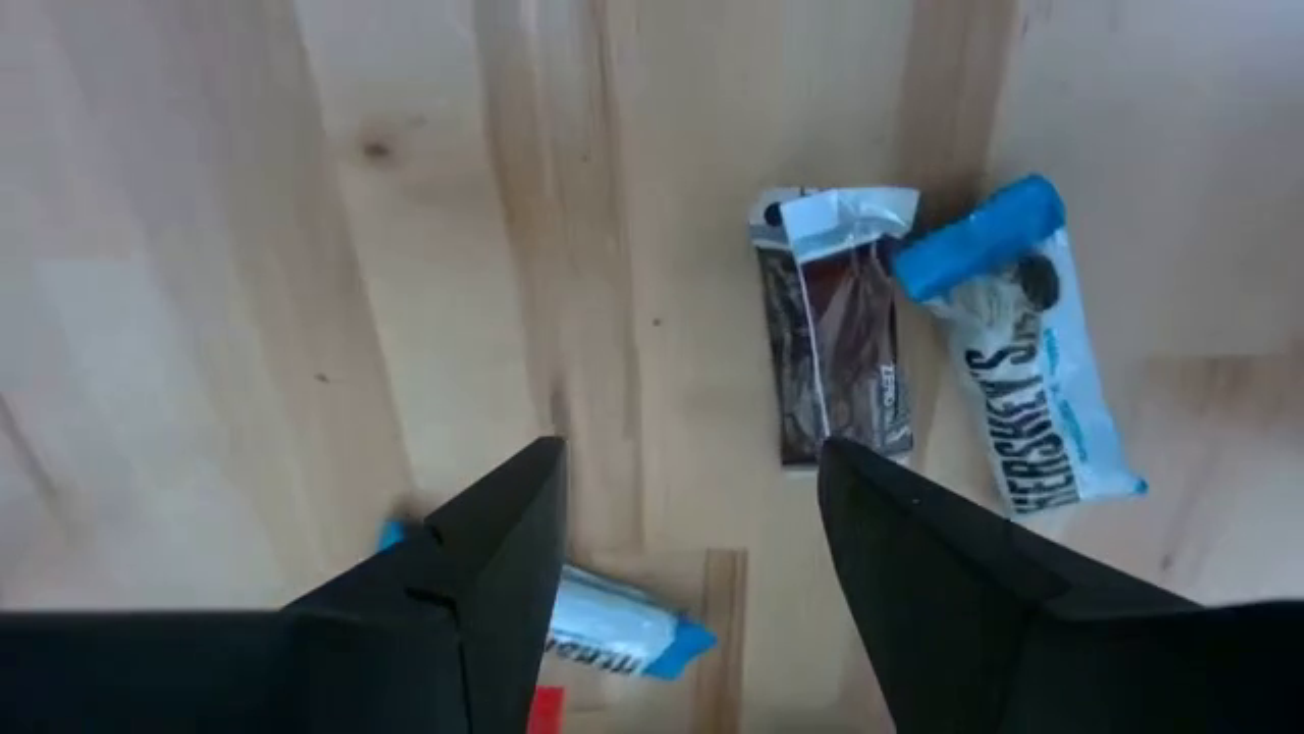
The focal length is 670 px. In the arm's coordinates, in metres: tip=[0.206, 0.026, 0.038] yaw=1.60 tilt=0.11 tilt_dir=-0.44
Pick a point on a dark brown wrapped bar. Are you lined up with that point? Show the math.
Dark brown wrapped bar: pixel (834, 353)
Going straight down, the gripper lands at: (705, 350)
Offset right in the image ≈ 0.025 m
Offset up in the image ≈ 0.007 m
Image right, in the arm's axes = (cos(yaw), sin(yaw)) = (cos(1.60), sin(1.60)) = (-0.029, 1.000)
Image up, in the arm's axes = (-sin(yaw), cos(yaw)) = (-1.000, -0.029)
Move = offset right × image right + offset up × image up = 0.025 × (-0.029, 1.000) + 0.007 × (-1.000, -0.029) = (-0.008, 0.025) m
Goal = tip + move = (0.206, 0.026) + (-0.008, 0.025) = (0.198, 0.051) m
Length of the move = √((-0.008)² + 0.025²) = 0.026 m
Lined up (within 0.02 m)? 0.026 ≥ 0.02, so no
